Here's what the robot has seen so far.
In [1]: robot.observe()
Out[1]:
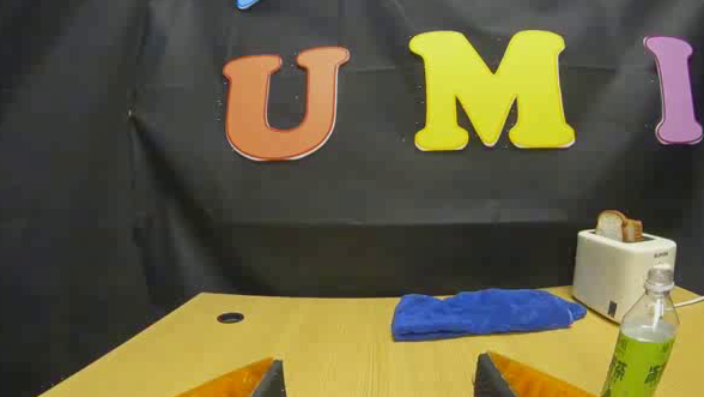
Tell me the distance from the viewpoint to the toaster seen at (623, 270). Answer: I'd estimate 18.9 inches.
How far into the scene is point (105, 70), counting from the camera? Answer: 31.1 inches.
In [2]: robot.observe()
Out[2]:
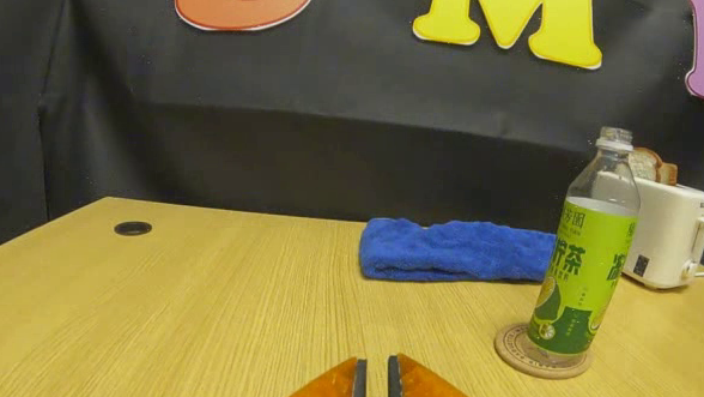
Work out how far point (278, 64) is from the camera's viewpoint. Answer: Approximately 22.3 inches.
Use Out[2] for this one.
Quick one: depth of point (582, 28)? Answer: 20.5 inches or so.
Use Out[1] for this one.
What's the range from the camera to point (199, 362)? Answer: It's 18.7 inches away.
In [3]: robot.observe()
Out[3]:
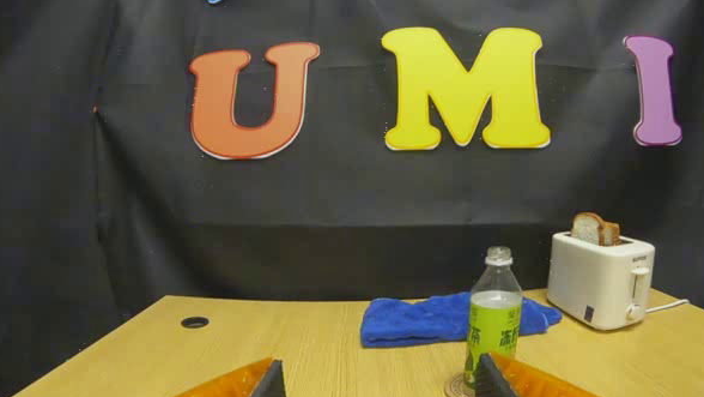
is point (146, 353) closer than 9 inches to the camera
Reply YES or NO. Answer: NO.
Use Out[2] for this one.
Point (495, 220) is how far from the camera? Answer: I'd estimate 23.2 inches.
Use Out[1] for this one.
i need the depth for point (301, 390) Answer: Roughly 16.4 inches.
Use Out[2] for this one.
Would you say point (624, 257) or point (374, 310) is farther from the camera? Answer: Point (374, 310), by depth.
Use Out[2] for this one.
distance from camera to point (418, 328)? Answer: It's 11.9 inches away.
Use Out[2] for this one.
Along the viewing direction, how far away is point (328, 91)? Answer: Around 22.3 inches.
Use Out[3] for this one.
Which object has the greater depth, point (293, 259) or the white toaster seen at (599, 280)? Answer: Point (293, 259), I'd say.
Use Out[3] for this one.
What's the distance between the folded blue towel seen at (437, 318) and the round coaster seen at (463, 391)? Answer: 7.9 inches
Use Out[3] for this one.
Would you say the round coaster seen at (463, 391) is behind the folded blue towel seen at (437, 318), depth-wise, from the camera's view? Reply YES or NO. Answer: NO.
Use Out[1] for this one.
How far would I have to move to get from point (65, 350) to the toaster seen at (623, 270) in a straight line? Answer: Somewhere around 44.0 inches.
